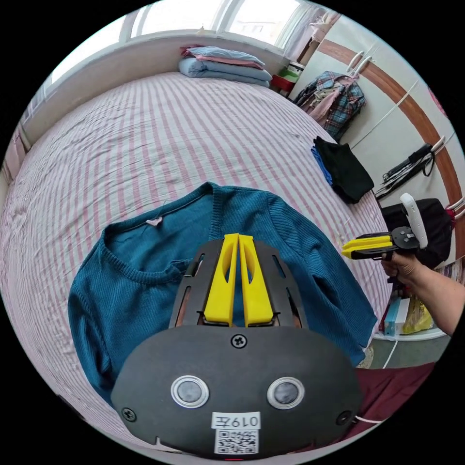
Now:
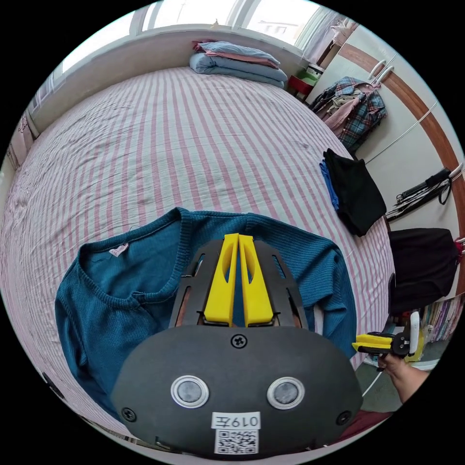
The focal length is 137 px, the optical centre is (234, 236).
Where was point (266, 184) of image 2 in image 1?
[273, 165]
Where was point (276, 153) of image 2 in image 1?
[275, 142]
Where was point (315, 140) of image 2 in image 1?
[304, 130]
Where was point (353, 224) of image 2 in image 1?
[347, 194]
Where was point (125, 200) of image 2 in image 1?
[153, 181]
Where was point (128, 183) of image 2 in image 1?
[152, 167]
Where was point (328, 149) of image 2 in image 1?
[317, 136]
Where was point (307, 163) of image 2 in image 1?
[301, 149]
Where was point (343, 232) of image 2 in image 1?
[339, 202]
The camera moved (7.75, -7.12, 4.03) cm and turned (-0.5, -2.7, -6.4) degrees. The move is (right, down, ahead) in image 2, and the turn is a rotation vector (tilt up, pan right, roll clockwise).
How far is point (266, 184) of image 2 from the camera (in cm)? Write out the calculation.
In image 1: (273, 165)
Lens distortion: too large to triangulate
Depth by eye ≈ 33.1 cm
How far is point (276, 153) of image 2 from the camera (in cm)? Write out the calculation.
In image 1: (275, 142)
Lens distortion: too large to triangulate
Depth by eye ≈ 37.2 cm
